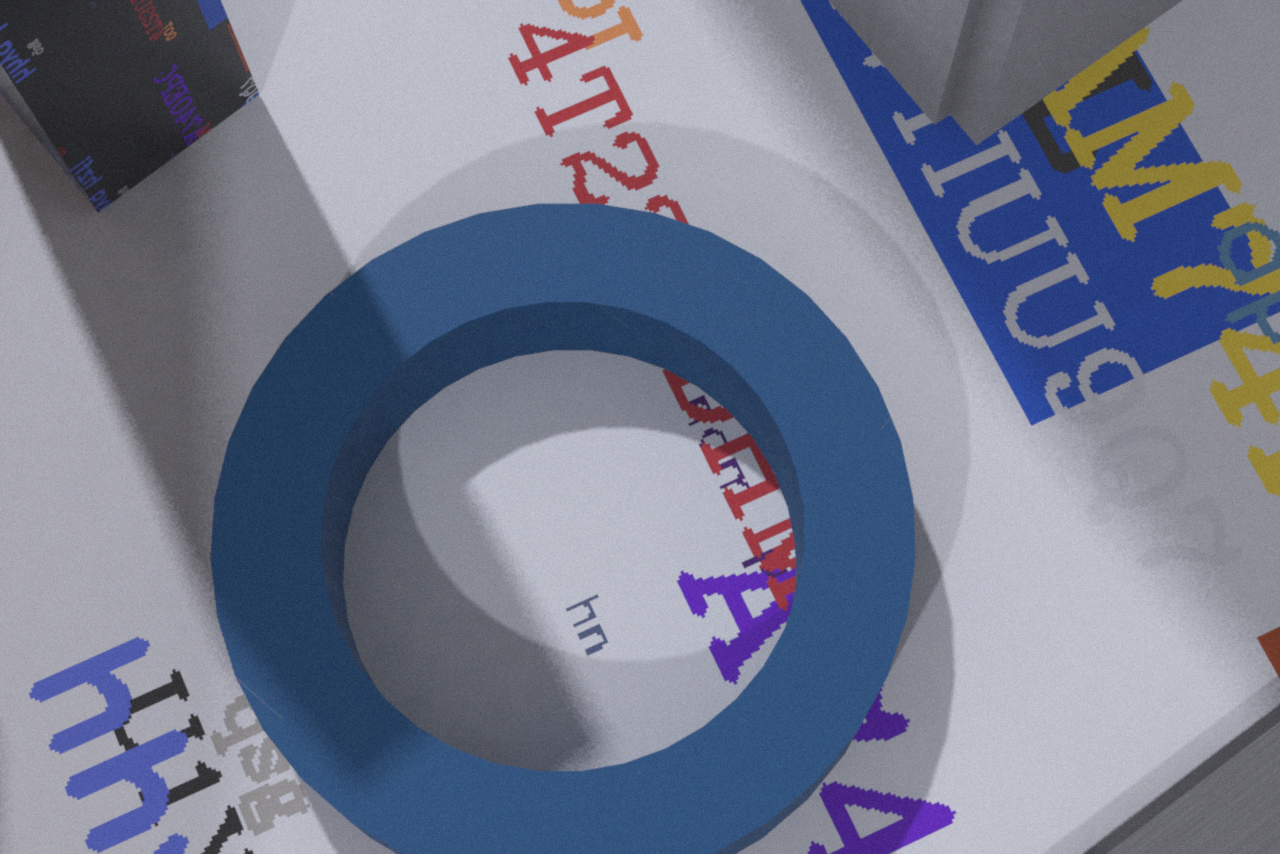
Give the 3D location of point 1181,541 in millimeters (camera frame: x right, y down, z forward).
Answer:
(91, 19, 358)

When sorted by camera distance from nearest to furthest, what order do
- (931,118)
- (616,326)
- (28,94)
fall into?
1. (28,94)
2. (616,326)
3. (931,118)

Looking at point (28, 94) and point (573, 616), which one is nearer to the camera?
point (28, 94)

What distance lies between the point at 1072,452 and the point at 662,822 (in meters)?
0.098

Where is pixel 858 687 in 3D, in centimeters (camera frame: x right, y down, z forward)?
(3.3, 4.0, 32.7)

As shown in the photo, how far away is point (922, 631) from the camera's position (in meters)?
0.354

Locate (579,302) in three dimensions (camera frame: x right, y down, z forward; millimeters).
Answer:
(-10, -20, 346)

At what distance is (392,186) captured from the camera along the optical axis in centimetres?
37.8

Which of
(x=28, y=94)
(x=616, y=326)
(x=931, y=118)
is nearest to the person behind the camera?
(x=28, y=94)

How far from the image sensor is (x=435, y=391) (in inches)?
14.38

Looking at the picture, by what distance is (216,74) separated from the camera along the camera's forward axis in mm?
367

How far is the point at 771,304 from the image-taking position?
0.345 m

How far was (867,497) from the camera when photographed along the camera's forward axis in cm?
33.6

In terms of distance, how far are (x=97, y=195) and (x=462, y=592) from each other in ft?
0.312

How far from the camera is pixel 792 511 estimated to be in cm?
35.3

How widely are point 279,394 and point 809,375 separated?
85 mm

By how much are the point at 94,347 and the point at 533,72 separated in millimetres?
92

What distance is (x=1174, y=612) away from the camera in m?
0.354

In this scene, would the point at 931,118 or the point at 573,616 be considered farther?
the point at 931,118

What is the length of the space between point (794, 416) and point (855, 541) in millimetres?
22

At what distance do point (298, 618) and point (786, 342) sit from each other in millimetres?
89

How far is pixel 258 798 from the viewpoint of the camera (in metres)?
0.347
